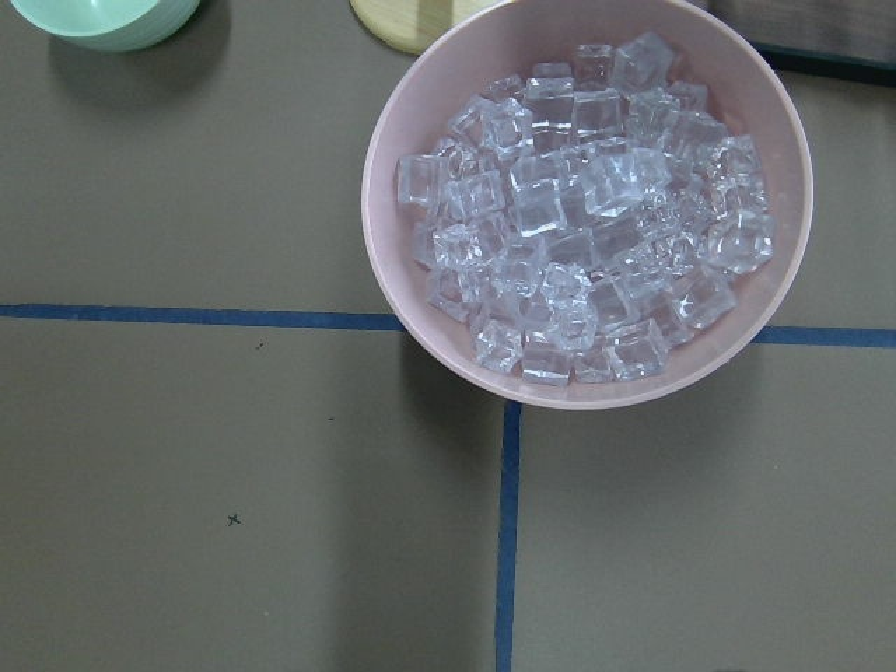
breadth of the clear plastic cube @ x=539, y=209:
23 mm.
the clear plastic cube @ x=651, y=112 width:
24 mm.
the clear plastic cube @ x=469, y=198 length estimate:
31 mm.
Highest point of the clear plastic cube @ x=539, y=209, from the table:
67 mm.
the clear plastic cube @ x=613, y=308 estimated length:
25 mm.
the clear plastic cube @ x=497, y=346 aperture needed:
24 mm.
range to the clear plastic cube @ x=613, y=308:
325 mm.
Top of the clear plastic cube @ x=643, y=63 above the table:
77 mm.
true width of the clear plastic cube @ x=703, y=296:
27 mm.
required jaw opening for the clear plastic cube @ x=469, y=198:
21 mm.
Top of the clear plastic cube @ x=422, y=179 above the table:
71 mm.
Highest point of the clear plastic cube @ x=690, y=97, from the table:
65 mm.
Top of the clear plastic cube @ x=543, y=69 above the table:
56 mm.
